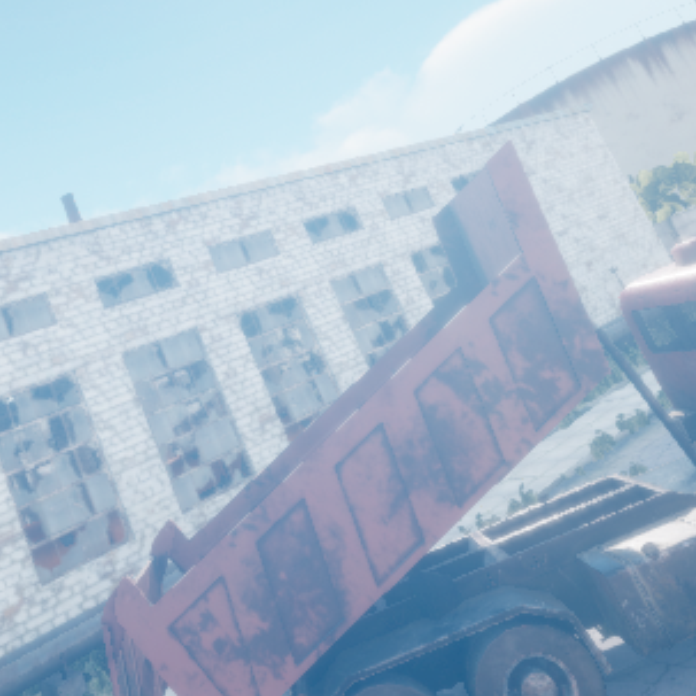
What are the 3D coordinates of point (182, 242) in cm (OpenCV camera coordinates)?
(-578, -368, 2468)

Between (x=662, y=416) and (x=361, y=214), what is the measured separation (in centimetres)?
2136

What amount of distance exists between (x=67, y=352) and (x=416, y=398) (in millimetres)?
15935

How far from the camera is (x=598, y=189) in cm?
4078

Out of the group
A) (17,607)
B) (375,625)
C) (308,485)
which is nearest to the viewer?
(308,485)

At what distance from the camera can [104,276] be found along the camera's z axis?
22699 mm

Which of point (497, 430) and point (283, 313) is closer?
point (497, 430)

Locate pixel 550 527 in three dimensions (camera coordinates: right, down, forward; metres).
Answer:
(2.25, 2.01, 9.81)

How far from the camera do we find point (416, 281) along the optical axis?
30991 millimetres

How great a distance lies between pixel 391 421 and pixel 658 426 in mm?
13081

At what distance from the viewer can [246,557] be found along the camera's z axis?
802 centimetres

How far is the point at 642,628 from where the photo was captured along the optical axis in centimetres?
832

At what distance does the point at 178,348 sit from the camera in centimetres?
4391

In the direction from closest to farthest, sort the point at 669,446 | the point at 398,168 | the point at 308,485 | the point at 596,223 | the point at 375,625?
1. the point at 308,485
2. the point at 375,625
3. the point at 669,446
4. the point at 398,168
5. the point at 596,223

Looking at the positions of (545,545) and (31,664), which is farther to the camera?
(31,664)

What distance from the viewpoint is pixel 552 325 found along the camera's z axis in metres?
8.41

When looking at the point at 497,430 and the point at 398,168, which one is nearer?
the point at 497,430

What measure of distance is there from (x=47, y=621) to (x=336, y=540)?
1468 centimetres

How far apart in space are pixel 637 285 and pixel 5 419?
33.1 meters

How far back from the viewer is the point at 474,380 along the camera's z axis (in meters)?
8.29

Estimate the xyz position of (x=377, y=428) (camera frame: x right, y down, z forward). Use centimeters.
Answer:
(24, 79, 821)

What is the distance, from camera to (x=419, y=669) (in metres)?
8.98

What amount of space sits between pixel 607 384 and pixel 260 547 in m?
20.3
